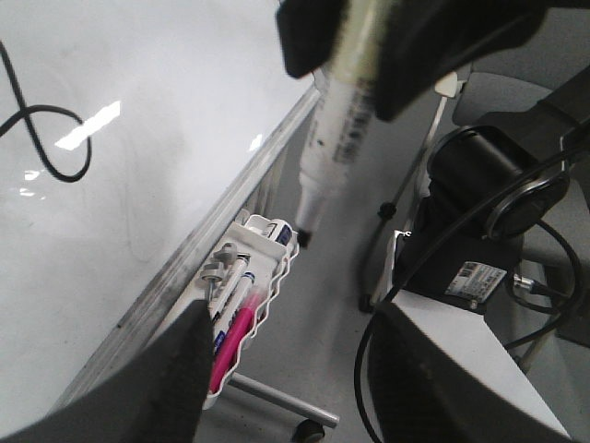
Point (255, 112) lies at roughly 42.7 centimetres from the camera.
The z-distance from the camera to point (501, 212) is 34.2 centimetres.
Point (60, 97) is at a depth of 25.2 centimetres.
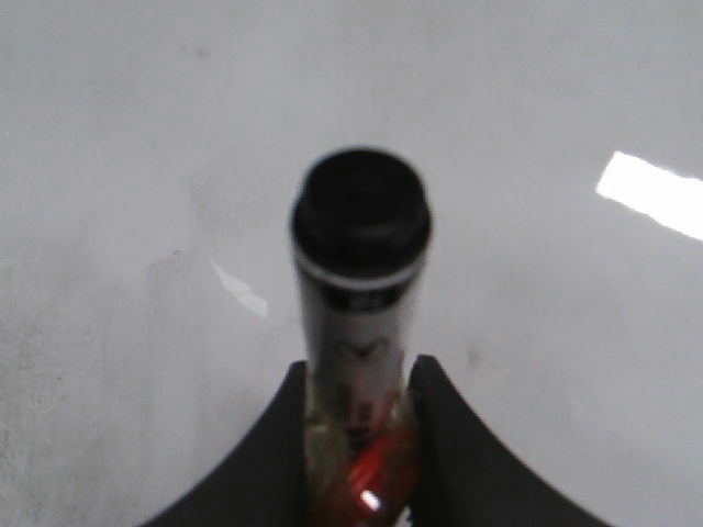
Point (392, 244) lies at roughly 6.1 centimetres from the camera.
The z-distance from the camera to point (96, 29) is 25.7 centimetres.
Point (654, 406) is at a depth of 15.3 centimetres.
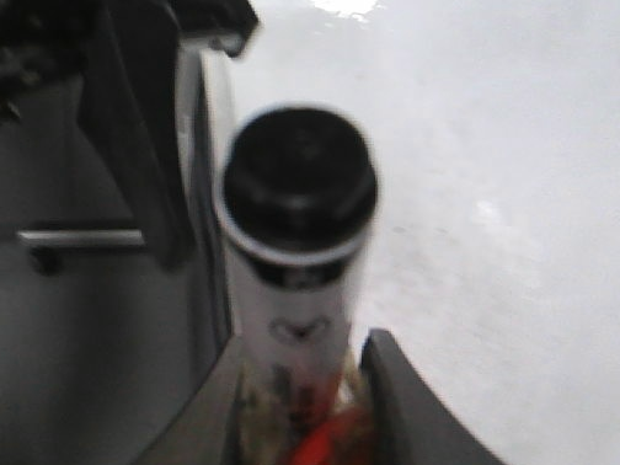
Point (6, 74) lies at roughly 17.7 centimetres from the camera.
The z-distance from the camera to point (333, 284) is 7.5 centimetres.
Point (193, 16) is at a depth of 18.8 centimetres.
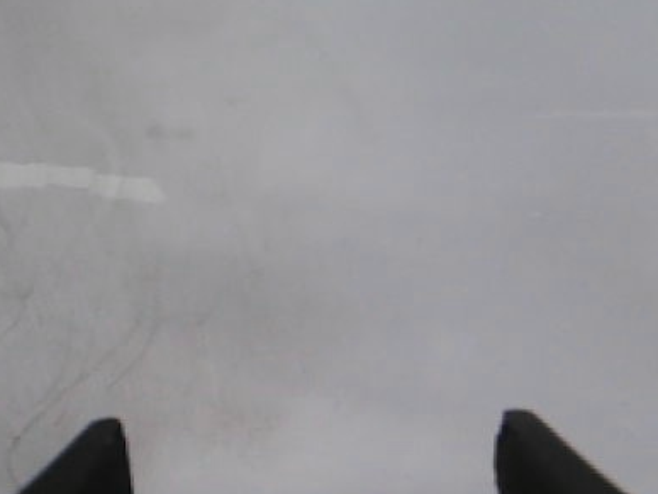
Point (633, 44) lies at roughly 20.5 centimetres from the camera.
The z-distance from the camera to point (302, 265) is 24.1 centimetres.
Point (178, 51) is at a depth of 24.3 centimetres.
